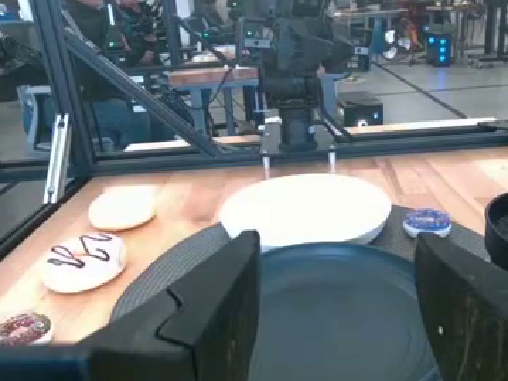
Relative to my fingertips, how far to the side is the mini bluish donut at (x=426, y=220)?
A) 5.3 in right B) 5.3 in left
A

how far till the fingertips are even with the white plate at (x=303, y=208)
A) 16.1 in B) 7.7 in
A

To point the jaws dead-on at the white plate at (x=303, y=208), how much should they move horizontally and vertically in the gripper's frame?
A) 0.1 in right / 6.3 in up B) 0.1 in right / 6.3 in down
B

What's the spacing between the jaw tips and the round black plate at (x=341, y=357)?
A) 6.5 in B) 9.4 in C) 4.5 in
B

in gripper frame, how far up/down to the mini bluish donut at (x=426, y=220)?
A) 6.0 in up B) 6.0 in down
B

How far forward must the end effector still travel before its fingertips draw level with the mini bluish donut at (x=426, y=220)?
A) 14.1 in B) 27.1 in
A

